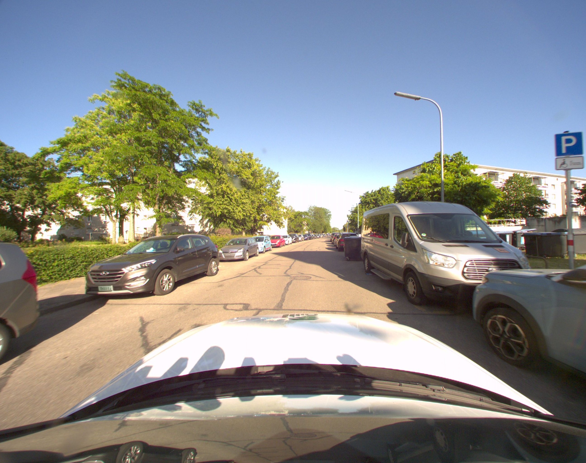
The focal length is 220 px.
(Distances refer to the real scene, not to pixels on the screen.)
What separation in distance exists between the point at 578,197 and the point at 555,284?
3255 centimetres

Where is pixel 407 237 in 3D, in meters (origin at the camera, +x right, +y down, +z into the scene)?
(2.52, 0.16, 5.03)

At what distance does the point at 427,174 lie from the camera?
1294 centimetres

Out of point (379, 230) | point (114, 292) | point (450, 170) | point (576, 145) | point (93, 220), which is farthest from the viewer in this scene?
point (93, 220)

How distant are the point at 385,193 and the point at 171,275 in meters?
26.4

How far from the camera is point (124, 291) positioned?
5231mm

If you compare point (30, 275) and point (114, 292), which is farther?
point (114, 292)

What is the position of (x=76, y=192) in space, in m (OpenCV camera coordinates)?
(-21.18, -3.53, 21.01)

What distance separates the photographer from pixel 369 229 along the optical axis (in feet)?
26.7

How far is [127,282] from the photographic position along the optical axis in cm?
525

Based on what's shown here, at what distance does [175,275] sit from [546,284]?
743 centimetres

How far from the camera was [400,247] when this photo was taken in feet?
17.3

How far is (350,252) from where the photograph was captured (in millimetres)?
12098

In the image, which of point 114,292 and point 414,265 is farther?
point 114,292

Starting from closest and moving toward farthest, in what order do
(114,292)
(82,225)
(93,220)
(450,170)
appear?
(114,292) < (450,170) < (82,225) < (93,220)

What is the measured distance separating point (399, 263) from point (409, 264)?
0.65 m

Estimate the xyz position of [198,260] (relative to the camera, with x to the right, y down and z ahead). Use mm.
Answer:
(-3394, 1027, 7555)

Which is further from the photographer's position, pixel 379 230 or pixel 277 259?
pixel 277 259

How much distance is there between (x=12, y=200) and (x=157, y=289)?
43700mm

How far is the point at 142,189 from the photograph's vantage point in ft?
51.7

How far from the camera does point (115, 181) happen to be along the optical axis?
24.9 metres

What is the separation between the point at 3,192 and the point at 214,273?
126ft

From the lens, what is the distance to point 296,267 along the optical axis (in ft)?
32.9
